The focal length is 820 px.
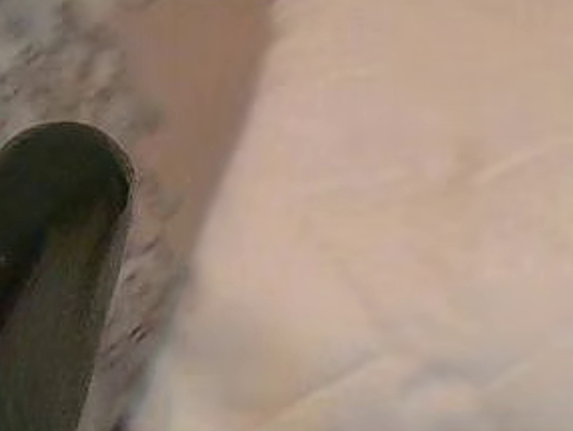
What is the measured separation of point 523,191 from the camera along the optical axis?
16.74 inches

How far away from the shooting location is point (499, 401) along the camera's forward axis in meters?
0.336

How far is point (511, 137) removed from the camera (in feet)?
1.553

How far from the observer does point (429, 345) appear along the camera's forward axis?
13.69 inches

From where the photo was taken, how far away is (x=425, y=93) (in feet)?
1.690

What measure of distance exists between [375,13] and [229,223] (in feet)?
0.966

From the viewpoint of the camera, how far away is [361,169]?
43.7 cm

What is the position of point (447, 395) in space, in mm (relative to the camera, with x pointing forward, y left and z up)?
(336, -65, -72)

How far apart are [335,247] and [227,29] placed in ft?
0.622

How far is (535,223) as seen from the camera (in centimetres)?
40.5

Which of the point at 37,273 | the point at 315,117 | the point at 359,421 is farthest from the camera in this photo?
the point at 315,117

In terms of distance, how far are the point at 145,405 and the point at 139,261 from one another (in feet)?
0.180

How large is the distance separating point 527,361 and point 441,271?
0.055 metres

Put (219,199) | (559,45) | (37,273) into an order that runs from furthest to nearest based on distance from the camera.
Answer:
(559,45)
(219,199)
(37,273)

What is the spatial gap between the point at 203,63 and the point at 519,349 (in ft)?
0.747

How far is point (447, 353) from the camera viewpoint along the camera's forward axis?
34.6cm

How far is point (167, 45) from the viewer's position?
0.430m

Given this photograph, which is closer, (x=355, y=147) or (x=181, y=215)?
(x=181, y=215)

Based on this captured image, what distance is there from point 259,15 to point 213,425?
1.058 feet

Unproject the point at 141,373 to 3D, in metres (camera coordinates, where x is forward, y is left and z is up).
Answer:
(0.325, 0.055, -0.059)

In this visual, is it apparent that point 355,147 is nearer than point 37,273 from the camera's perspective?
No

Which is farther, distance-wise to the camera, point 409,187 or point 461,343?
point 409,187

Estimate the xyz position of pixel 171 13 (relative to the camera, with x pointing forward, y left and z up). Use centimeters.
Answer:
(45.5, 6.4, 11.4)
